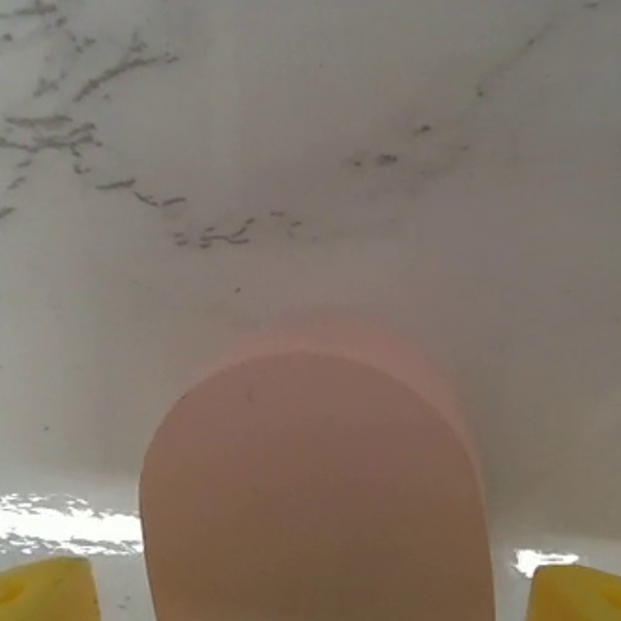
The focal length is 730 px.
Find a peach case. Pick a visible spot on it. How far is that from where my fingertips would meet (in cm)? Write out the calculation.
Where the fingertips would meet: at (319, 584), depth ≈ 9.4 cm
Peach case: at (318, 550), depth ≈ 9.1 cm
Ahead = object depth - fingertip depth = 9.1 - 9.4 = -0.3 cm
Right of the fingertips ≈ 0.0 cm
Down from the fingertips ≈ -0.5 cm
Straight-line distance = √(ahead² + right² + down²) = √((-0.3)² + 0.0² + (-0.5)²) = 0.6 cm
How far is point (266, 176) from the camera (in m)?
0.097
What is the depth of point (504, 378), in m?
0.100
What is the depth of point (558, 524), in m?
0.104
